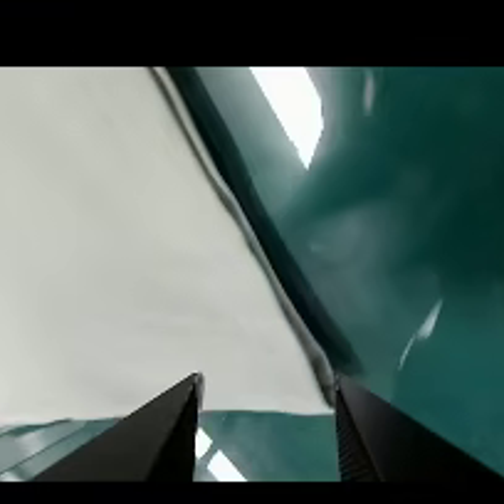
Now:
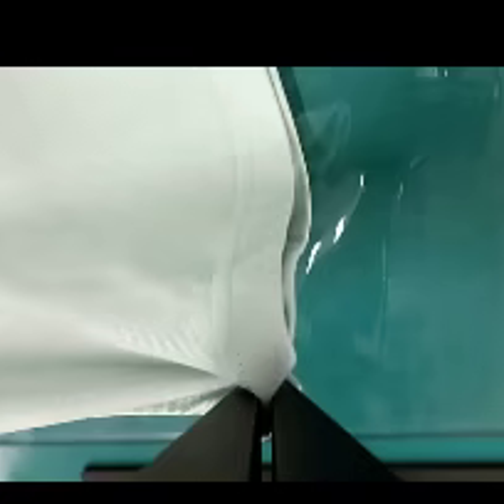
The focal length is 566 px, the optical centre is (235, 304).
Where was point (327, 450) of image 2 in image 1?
on the gripper
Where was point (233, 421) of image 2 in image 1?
on the gripper
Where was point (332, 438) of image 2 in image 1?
on the gripper
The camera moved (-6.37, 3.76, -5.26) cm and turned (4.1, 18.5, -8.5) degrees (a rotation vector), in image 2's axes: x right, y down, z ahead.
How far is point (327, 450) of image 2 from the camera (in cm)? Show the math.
In image 1: it moves with the camera, so can't triangulate
Depth ~ 11.6 cm
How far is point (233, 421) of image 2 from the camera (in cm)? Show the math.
In image 1: it moves with the camera, so can't triangulate
Depth ~ 13.1 cm
